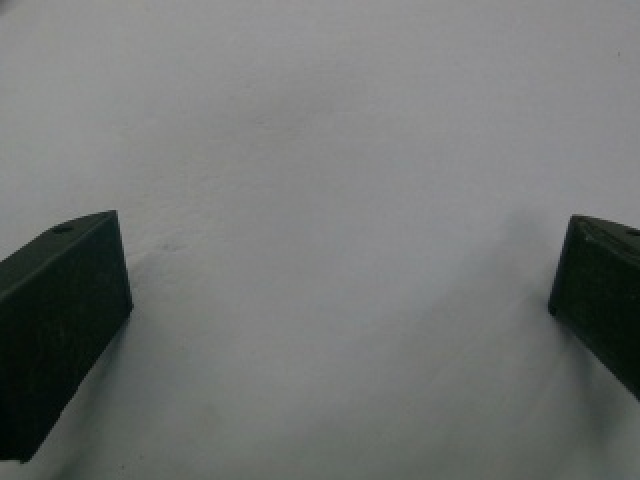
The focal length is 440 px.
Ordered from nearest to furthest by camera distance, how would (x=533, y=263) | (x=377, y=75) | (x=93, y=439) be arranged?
(x=93, y=439) → (x=533, y=263) → (x=377, y=75)

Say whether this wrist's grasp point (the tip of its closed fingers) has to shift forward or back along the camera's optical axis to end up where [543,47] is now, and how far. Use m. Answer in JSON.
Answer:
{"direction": "forward", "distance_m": 0.023}

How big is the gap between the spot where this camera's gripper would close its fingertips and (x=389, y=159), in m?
0.026

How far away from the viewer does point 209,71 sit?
125 mm

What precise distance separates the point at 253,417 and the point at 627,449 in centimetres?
7.4

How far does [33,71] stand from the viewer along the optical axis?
0.122 meters

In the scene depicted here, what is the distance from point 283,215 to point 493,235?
0.052 m

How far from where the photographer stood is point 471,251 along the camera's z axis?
10.6 cm

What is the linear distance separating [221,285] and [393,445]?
0.050 m

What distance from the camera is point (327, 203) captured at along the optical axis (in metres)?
0.109

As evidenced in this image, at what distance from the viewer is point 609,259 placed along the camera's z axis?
2.88 inches

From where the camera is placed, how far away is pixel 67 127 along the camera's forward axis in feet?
0.378

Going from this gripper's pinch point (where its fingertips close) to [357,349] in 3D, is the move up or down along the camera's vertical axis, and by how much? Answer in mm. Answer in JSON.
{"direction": "down", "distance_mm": 22}

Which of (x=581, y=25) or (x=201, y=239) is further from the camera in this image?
(x=581, y=25)

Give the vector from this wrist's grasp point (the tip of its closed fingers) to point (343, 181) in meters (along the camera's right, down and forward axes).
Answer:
(-0.002, -0.017, 0.000)

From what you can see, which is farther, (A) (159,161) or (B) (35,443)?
(A) (159,161)

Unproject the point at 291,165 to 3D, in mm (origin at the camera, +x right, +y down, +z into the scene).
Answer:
(-8, -20, 113)

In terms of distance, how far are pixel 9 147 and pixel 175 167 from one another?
45mm

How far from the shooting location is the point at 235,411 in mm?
88

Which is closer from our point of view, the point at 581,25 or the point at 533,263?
the point at 533,263

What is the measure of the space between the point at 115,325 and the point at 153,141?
5.3 cm

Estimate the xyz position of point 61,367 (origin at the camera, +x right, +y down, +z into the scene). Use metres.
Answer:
(-0.040, 0.020, 0.066)

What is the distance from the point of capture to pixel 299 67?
5.00 inches

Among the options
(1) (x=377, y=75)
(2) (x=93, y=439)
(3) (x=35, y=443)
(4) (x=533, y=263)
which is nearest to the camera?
(3) (x=35, y=443)

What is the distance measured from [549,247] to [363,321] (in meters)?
0.050

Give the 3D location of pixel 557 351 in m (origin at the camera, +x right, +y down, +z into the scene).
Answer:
(0.052, 0.025, 0.096)

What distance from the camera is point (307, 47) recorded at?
0.130m
